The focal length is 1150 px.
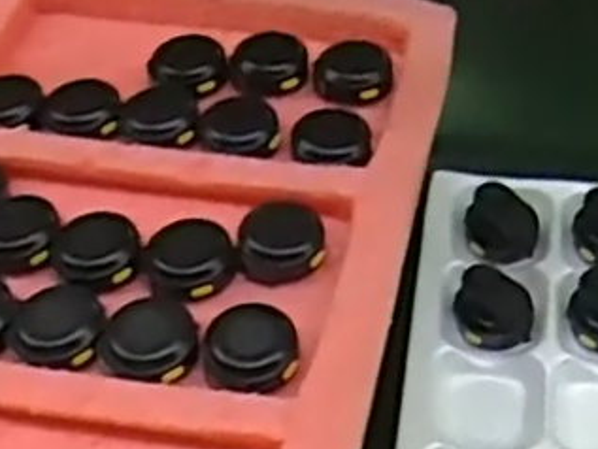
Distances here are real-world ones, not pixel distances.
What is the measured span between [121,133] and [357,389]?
0.465 ft

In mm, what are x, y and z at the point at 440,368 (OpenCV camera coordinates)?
(54, 55, 438)

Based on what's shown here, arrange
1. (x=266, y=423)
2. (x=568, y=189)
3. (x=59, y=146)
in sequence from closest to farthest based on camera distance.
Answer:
1. (x=266, y=423)
2. (x=59, y=146)
3. (x=568, y=189)

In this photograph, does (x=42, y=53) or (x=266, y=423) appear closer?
(x=266, y=423)

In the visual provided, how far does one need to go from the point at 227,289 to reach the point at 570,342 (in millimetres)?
144

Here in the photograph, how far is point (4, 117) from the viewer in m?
0.44

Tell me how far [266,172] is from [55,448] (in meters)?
0.12

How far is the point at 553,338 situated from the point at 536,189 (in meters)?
0.07

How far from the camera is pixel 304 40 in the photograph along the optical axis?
0.46 metres

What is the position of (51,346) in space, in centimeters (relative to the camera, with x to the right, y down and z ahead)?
(-7.8, 3.8, 36.6)

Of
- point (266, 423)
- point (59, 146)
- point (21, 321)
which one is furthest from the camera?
point (59, 146)

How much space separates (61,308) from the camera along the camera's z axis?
0.38 metres

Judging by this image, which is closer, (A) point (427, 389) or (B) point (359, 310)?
(B) point (359, 310)

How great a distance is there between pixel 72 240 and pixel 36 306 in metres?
0.03

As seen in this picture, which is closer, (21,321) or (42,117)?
(21,321)

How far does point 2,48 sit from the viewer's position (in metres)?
0.46

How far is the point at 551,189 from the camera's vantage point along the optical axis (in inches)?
19.14

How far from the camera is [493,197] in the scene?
1.531 ft

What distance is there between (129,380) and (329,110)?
0.434ft

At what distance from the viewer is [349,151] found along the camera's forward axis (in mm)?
415

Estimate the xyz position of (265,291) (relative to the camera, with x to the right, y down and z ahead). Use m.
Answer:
(-0.011, 0.022, 0.381)

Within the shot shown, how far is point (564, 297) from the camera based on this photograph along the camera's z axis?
1.468 feet

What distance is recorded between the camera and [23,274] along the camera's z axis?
1.277 ft
